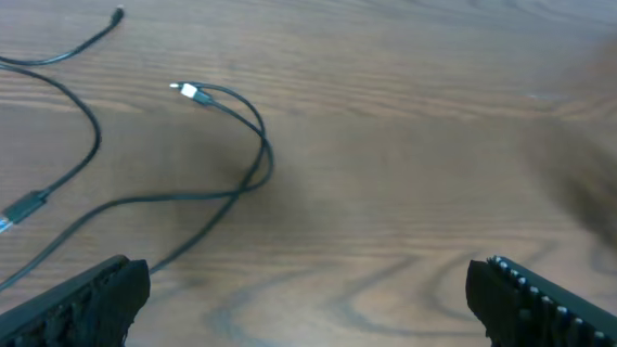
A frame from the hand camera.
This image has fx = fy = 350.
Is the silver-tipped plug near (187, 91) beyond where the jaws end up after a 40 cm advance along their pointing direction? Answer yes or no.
No

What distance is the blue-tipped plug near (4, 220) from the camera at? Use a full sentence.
The estimated depth of the blue-tipped plug near (4, 220) from the camera is 29.9 cm.

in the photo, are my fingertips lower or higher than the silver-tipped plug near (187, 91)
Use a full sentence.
In the photo, the fingertips appear lower than the silver-tipped plug near (187, 91).

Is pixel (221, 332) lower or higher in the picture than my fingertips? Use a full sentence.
Pixel (221, 332) is lower in the picture.

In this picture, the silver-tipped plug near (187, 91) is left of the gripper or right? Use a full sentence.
With respect to the fingers, the silver-tipped plug near (187, 91) is located on the left.

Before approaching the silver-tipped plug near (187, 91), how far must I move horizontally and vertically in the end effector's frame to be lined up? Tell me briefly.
Shift 13.8 cm to the left and 4.0 cm down.

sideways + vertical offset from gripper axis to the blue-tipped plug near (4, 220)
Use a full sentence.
The gripper should go 26.2 cm to the left and 11.2 cm down.

